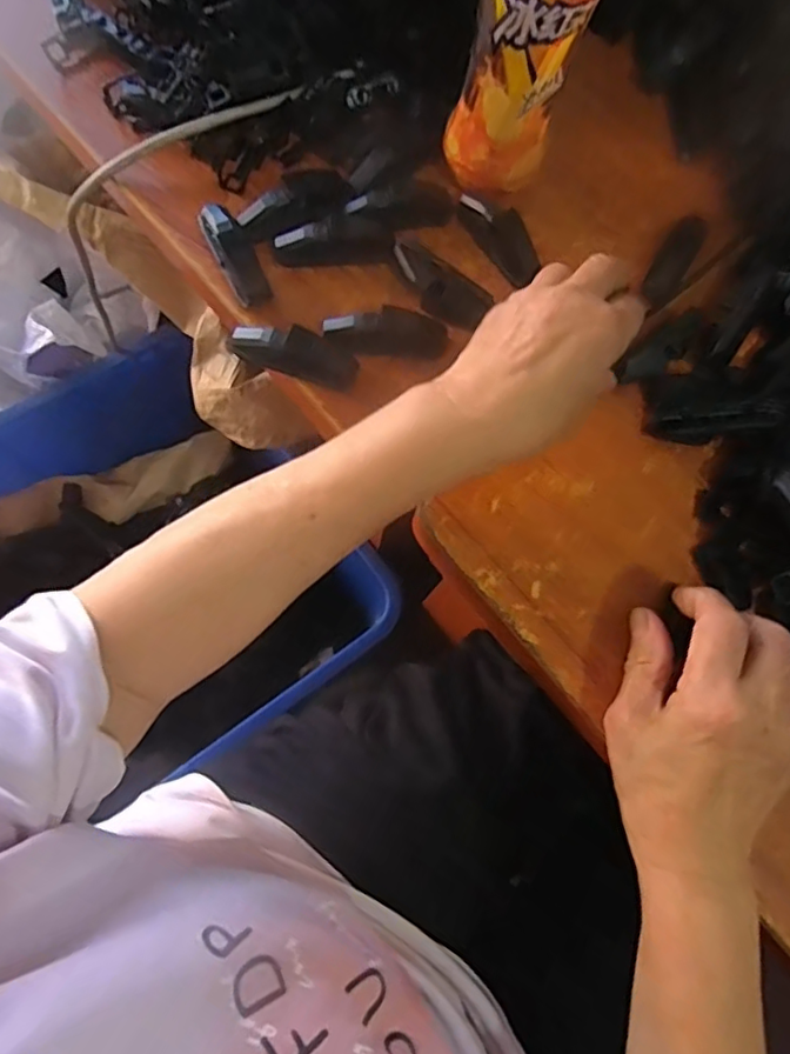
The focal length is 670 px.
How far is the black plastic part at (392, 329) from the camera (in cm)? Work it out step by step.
Endpoints: (321, 326), (448, 337)
Real size ≈ 7.6 cm
Size in the image = sqrt((448 - 321)^2 + (337 - 326)^2) = 127 px
Distance = focal length * real size / size in the image = 670 * 7.6 / 127 = 40.1 cm
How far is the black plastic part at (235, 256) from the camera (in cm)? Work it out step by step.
Endpoints: (209, 203), (260, 306)
Real size ≈ 7.0 cm
Size in the image = sqrt((260 - 209)^2 + (306 - 203)^2) = 115 px
Distance = focal length * real size / size in the image = 670 * 7.0 / 115 = 40.8 cm
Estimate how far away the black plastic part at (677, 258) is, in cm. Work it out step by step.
Endpoints: (698, 216), (648, 309)
Real size ≈ 7.0 cm
Size in the image = sqrt((698 - 648)^2 + (309 - 216)^2) = 106 px
Distance = focal length * real size / size in the image = 670 * 7.0 / 106 = 44.2 cm
